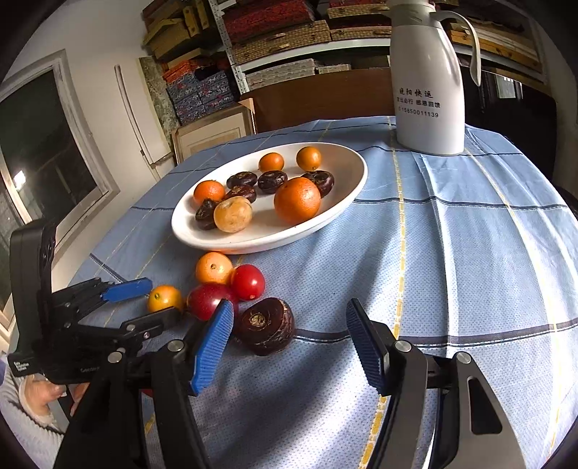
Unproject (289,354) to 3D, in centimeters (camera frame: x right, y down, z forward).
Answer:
(-0.1, 7.5, 14.0)

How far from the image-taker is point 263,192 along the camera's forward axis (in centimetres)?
30.1

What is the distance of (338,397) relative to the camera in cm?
10.8

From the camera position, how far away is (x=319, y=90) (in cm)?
92.7

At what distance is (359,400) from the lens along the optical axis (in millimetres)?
104

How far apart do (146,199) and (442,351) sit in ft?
2.074

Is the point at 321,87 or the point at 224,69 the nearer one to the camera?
the point at 321,87

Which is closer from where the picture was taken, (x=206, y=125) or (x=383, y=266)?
(x=383, y=266)

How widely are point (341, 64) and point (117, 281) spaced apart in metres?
1.302

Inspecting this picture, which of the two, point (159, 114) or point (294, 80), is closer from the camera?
point (294, 80)

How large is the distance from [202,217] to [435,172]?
12.58 inches

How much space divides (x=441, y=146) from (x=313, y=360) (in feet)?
1.215

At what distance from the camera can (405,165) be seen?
286mm

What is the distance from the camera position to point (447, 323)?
0.393 feet

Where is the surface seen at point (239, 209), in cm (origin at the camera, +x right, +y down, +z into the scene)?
(-5.3, -3.8, 22.4)

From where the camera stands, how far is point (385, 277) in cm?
16.3

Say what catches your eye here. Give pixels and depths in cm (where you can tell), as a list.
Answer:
- white plate (346,169): 27.3 cm
- small orange kumquat (164,297): 16.6 cm
- blue checked cloth (469,252): 15.3 cm
- white thermos jug (428,75)
- dark chestnut (265,323): 14.3 cm

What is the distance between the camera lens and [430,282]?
5.84 inches
